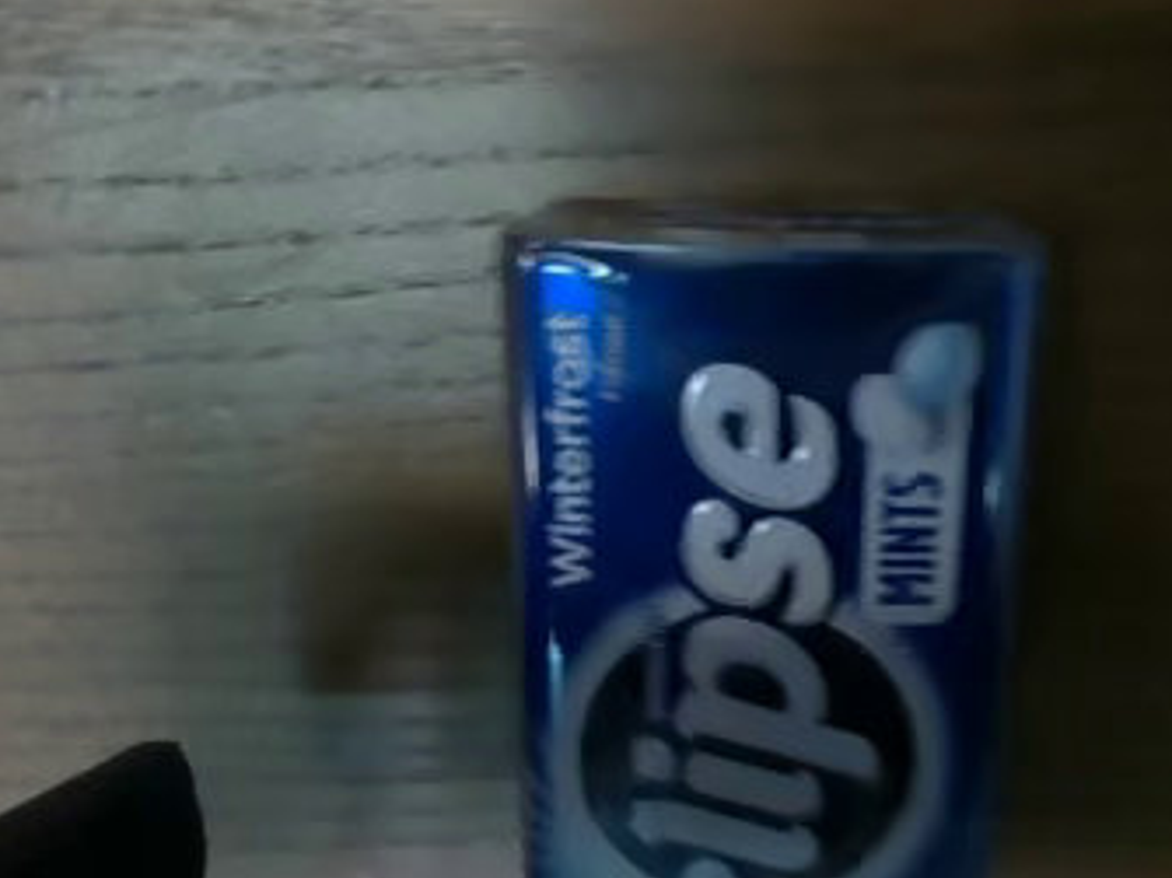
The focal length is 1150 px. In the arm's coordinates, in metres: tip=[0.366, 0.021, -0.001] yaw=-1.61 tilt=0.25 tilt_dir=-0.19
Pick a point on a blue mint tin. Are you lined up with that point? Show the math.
Blue mint tin: at (767, 638)
Where the gripper would land: (745, 751)
Gap right in the image ≈ 0.001 m
Gap up in the image ≈ 0.017 m
Image right, in the arm's axes = (cos(yaw), sin(yaw)) = (cos(-1.61), sin(-1.61)) = (-0.039, -0.999)
Image up, in the arm's axes = (-sin(yaw), cos(yaw)) = (0.999, -0.039)
Move = gap right × image right + gap up × image up = 0.001 × (-0.039, -0.999) + 0.017 × (0.999, -0.039) = (0.017, -0.002) m
New position = tip + move = (0.366, 0.021) + (0.017, -0.002) = (0.383, 0.019) m
Length of the move = √(0.017² + (-0.002)²) = 0.017 m
Lined up (within 0.02 m)? 0.017 < 0.02, so yes
